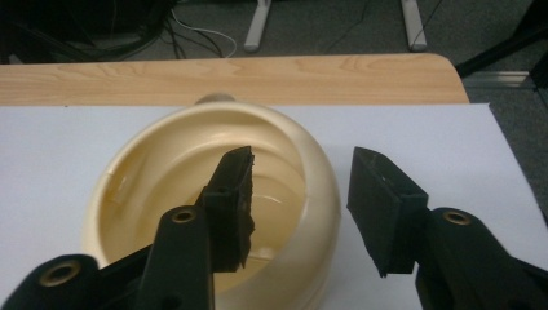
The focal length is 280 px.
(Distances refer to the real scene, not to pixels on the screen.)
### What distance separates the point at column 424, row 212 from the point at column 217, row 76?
~0.293 m

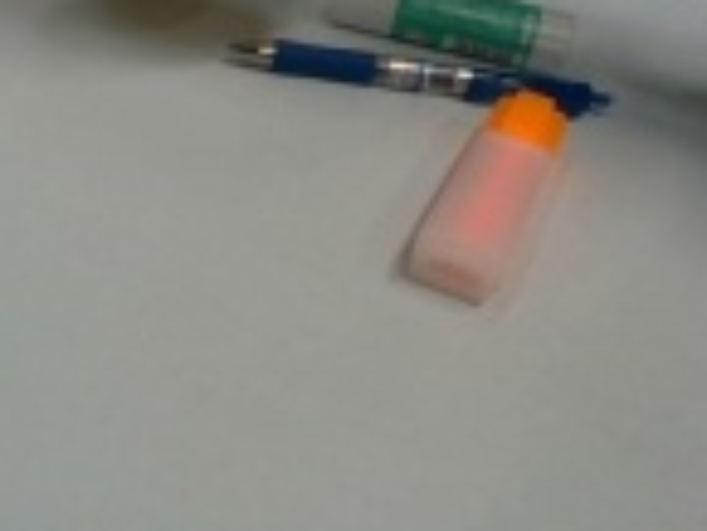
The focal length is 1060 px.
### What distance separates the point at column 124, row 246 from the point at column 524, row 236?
~0.124 m

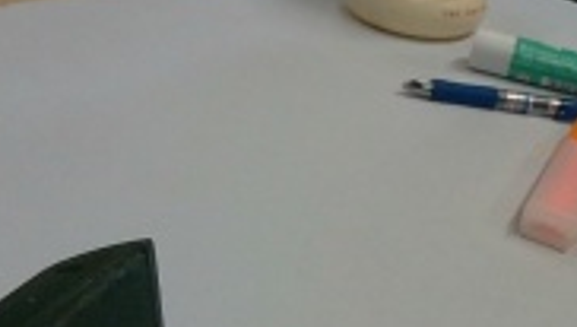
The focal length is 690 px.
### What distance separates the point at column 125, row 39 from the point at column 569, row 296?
~0.285 m

